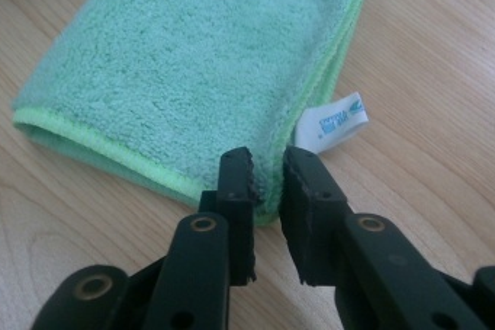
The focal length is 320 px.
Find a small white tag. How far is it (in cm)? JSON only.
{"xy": [330, 122], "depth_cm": 11.4}
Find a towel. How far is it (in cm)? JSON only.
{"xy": [185, 69], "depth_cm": 13.9}
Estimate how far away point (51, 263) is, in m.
0.117
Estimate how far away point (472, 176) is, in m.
0.131
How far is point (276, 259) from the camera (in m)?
0.118
